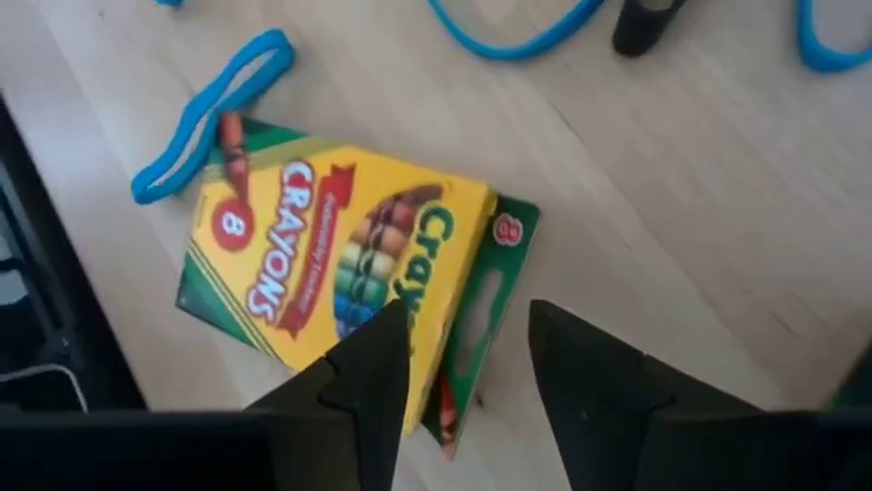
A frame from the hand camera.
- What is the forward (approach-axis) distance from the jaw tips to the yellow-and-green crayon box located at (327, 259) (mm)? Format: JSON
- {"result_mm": 24}
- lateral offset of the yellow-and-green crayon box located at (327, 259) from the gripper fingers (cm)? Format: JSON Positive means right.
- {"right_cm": -4.2}
